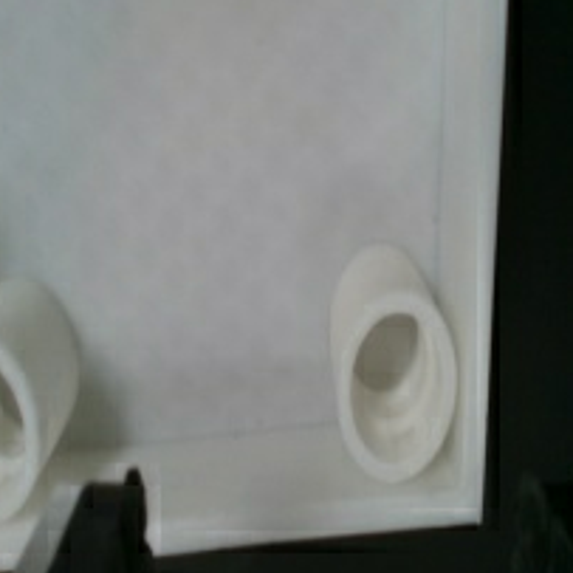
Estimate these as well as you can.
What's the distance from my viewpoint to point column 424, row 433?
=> Roughly 0.127 m.
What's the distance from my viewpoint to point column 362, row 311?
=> Roughly 0.119 m.
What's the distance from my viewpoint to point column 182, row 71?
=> Roughly 0.131 m.
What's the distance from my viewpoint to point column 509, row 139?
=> Roughly 0.139 m.
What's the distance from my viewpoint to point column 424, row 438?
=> Roughly 0.126 m.
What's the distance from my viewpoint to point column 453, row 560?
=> Roughly 0.167 m.
